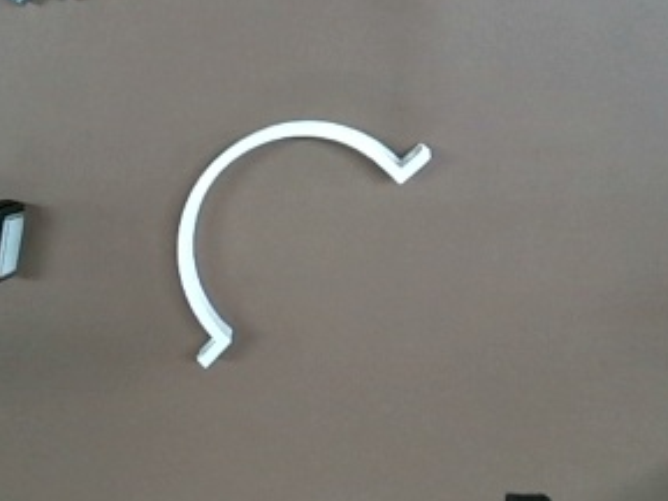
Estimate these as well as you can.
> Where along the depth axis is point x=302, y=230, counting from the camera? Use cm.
58.5cm
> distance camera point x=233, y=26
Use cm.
55.6cm
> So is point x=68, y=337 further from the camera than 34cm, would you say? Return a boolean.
true
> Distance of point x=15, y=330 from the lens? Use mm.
595mm
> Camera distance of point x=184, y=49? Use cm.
55.8cm
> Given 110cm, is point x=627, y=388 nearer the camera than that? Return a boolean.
true
